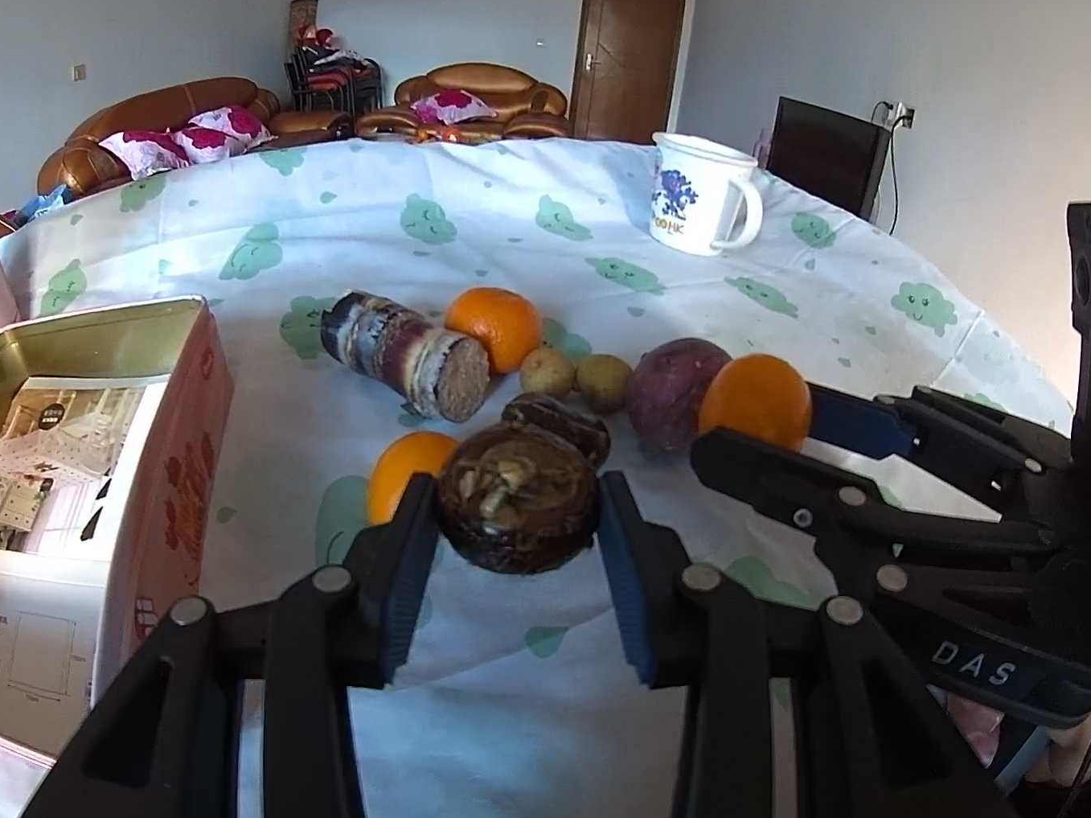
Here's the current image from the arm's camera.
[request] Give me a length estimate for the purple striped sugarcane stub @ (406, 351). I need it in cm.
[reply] 8.6 centimetres
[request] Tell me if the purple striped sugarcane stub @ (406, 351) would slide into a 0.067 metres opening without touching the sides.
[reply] yes
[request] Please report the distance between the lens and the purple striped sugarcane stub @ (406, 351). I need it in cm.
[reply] 20.0 centimetres
